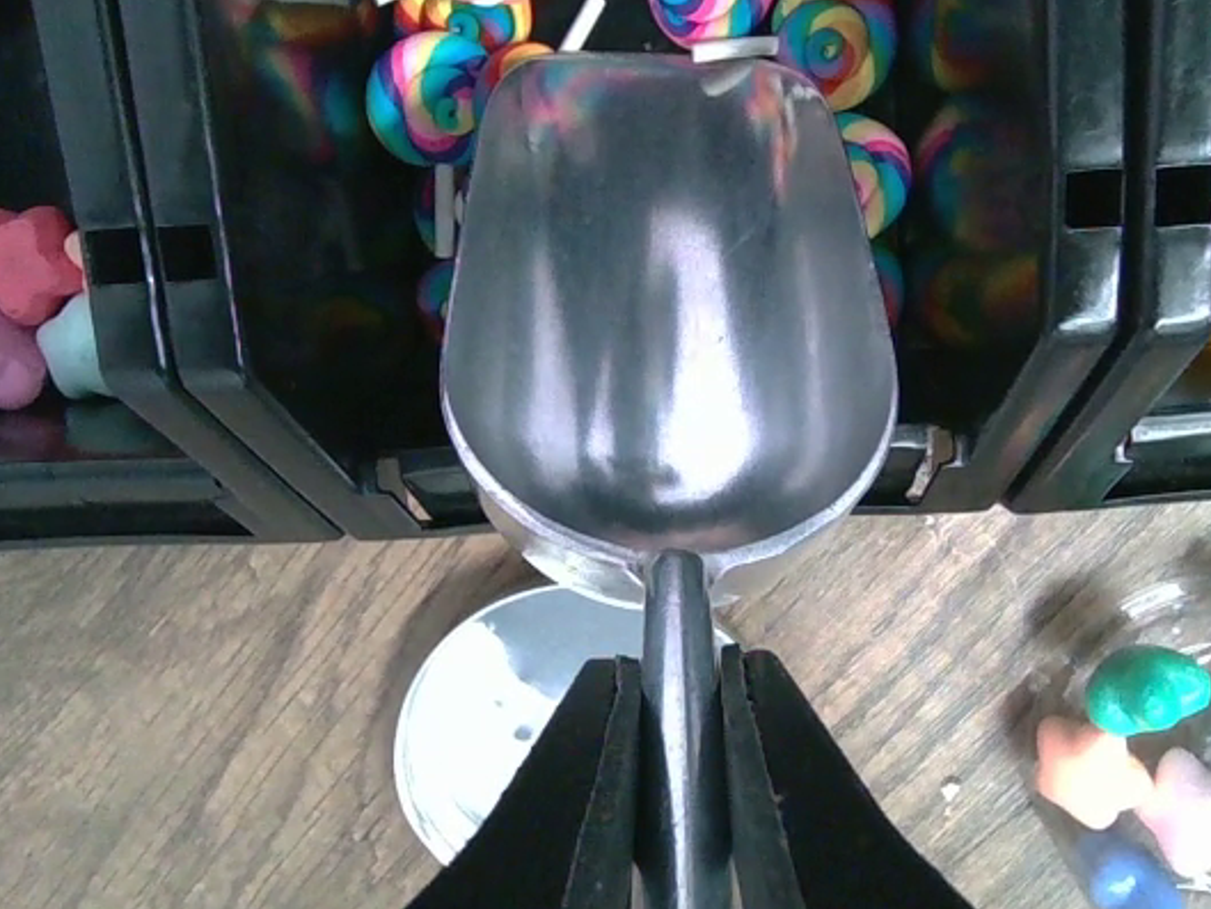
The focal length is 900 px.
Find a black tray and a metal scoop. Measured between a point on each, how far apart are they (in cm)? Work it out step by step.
Black tray: at (294, 257), depth: about 12.8 cm
Metal scoop: at (671, 372), depth: about 10.9 cm
Offset in the image plane: about 5.7 cm
Depth offset = 12.8 - 10.9 = 1.9 cm
Straight-line distance = sqrt(offset in the image plane^2 + depth offset^2) = sqrt(5.7^2 + 1.9^2) = 6.0 cm
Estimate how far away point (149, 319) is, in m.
0.113
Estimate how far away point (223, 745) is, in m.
0.212
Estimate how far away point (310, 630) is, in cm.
20.6
